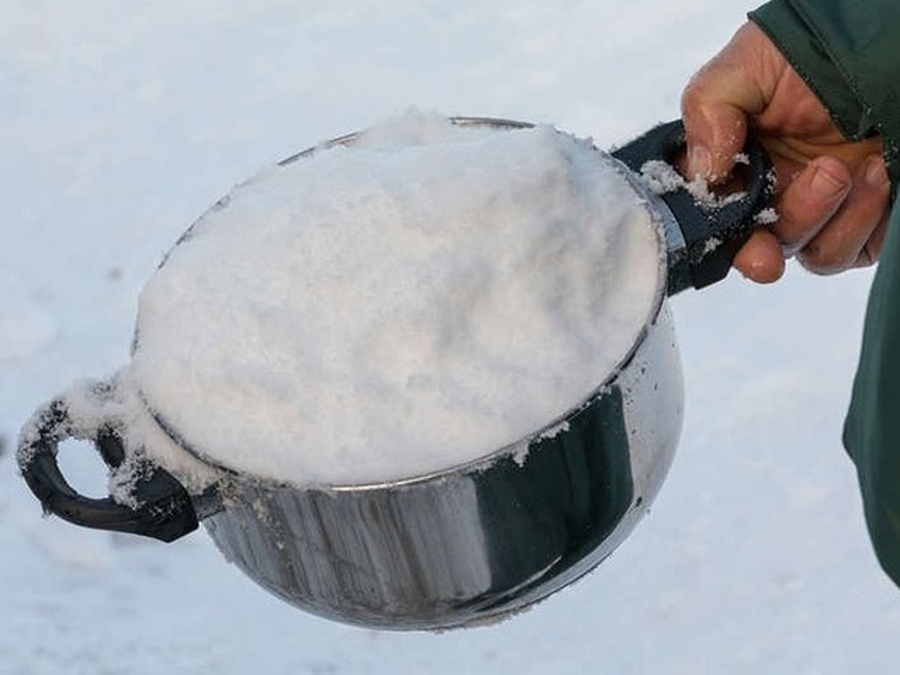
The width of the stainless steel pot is 191 mm.
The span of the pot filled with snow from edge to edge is 190 mm.
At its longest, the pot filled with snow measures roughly 298 mm.
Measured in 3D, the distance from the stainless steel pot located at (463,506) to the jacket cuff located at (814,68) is 292 mm.
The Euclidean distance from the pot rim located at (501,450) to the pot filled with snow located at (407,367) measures 49 mm.
